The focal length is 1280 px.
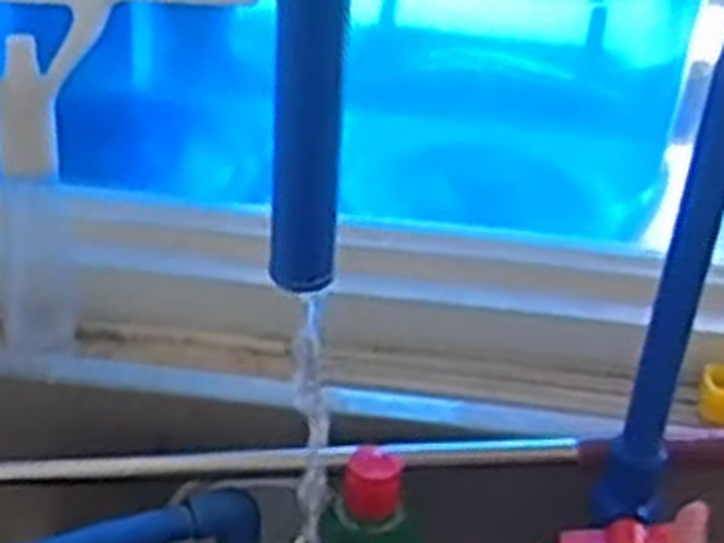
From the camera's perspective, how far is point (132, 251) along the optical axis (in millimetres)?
741

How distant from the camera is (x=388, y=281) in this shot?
795 millimetres

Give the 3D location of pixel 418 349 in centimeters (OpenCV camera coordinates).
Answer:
(3.4, 4.8, 78.0)

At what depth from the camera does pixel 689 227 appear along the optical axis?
1.905 ft

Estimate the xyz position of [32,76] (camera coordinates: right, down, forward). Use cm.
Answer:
(-17.6, -10.3, 68.7)

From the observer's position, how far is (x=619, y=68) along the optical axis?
3.295ft

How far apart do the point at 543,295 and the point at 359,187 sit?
232 mm

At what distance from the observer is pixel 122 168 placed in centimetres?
94.2

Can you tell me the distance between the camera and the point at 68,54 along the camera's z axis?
0.69 metres

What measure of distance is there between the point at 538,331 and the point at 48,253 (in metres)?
0.28

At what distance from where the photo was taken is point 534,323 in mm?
752

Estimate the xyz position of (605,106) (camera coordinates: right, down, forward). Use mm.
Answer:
(184, -123, 995)

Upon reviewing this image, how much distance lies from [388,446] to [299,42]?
0.36 meters

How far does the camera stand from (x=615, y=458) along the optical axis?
2.119 feet

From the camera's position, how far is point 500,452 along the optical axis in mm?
675
